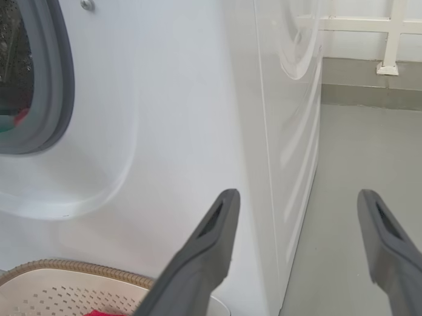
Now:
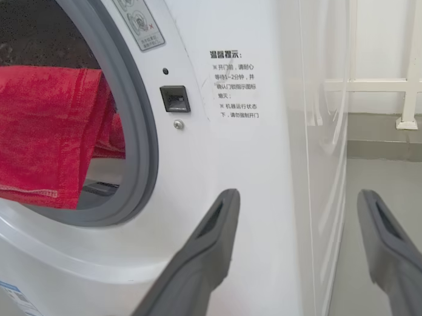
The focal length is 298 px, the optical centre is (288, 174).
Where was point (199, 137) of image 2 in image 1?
[113, 19]
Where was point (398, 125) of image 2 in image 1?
[379, 69]
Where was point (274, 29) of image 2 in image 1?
out of view
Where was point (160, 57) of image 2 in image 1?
out of view
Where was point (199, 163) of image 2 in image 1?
[120, 60]
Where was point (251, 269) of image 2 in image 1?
[195, 197]
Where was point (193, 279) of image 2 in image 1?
on the gripper
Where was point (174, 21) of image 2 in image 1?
out of view
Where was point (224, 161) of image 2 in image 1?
[145, 50]
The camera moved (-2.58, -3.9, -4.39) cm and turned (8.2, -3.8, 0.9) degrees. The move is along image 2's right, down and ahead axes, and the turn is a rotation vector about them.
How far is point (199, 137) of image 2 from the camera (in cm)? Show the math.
In image 1: (113, 19)
Lens distortion: small
Without the rotation = (113, 19) rotated by (-8.2, 3.8, -0.9) degrees = (146, 76)
Shift in y = 76 - 137 = -61 px
Pixels from centre = 76 - 174 = -98 px
Depth = (focal length · move down - pixels from centre · move ahead) / shift = (298 · (-3.9) - (-98) · (-4.39)) / (-61) = (-1162.2 - 430.22) / (-61) = -1592.42 / (-61) = 26.1 cm
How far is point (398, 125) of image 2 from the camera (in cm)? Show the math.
In image 1: (379, 69)
Lens distortion: small
Without the rotation = (379, 69) rotated by (-8.2, 3.8, -0.9) degrees = (396, 112)
Shift in y = 112 - 125 = -13 px
Pixels from centre = 112 - 174 = -62 px
Depth = (focal length · move down - pixels from centre · move ahead) / shift = (298 · (-3.9) - (-62) · (-4.39)) / (-13) = (-1162.2 - 272.18) / (-13) = -1434.38 / (-13) = 110.3 cm
